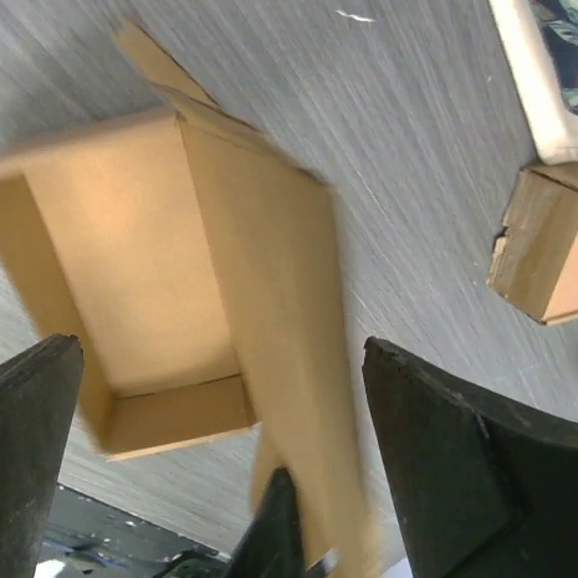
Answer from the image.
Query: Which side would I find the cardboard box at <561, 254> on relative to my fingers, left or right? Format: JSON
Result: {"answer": "right"}
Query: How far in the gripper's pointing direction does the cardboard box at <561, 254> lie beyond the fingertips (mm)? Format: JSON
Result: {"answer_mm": 163}
